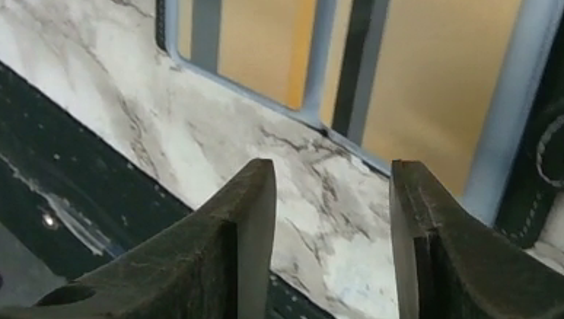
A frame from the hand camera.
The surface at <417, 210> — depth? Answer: 10.6 cm
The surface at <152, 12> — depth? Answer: 25.6 cm
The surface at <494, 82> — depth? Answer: 15.1 cm
